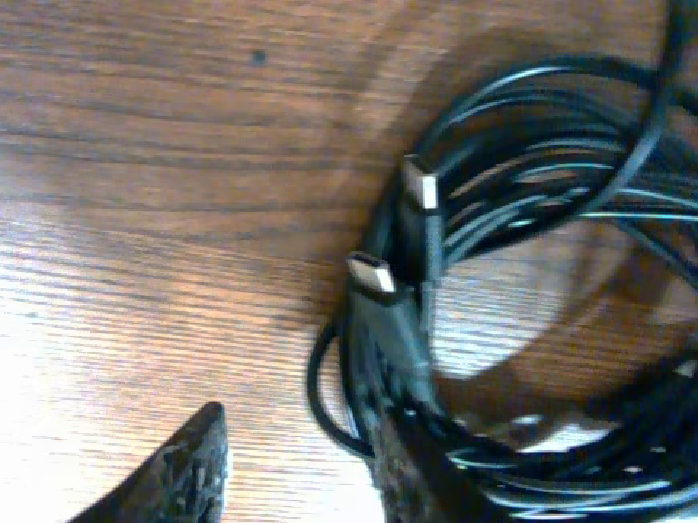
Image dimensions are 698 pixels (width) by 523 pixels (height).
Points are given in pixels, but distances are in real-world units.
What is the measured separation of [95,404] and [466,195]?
102 millimetres

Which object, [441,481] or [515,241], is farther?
[515,241]

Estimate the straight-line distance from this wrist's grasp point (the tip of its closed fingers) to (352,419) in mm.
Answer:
21

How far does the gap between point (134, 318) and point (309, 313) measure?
42 millimetres

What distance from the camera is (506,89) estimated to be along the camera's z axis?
104 mm

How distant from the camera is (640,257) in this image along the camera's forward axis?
0.411ft

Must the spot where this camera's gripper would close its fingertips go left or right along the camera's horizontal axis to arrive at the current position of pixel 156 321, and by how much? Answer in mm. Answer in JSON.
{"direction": "left", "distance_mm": 38}

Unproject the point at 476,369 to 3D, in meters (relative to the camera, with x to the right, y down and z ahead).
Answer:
(0.033, 0.029, 0.128)

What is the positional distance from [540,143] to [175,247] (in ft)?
0.271

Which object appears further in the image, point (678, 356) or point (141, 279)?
point (678, 356)

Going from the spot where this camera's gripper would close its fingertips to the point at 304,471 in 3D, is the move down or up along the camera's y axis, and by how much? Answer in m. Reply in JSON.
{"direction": "down", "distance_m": 0.024}

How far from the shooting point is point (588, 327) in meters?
0.129

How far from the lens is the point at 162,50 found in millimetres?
93

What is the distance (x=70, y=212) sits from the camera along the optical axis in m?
0.099

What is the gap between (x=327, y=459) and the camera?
0.423 ft

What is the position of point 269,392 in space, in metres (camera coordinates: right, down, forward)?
(-0.020, 0.034, 0.120)

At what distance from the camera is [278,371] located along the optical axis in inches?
4.67

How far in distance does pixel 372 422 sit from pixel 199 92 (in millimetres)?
82

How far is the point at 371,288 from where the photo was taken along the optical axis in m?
0.086

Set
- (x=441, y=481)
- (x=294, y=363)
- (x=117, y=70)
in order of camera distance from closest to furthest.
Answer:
(x=441, y=481), (x=117, y=70), (x=294, y=363)

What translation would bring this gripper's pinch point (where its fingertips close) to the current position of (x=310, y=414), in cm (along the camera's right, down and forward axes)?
(-0.2, 0.6, 2.9)

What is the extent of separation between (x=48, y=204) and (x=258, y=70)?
2.13 inches

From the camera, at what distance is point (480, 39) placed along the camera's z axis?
0.339 ft

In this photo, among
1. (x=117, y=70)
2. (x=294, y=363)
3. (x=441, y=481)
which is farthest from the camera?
(x=294, y=363)

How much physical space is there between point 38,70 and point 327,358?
9.0 centimetres

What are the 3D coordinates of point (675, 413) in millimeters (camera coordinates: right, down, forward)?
(82, 38, 124)
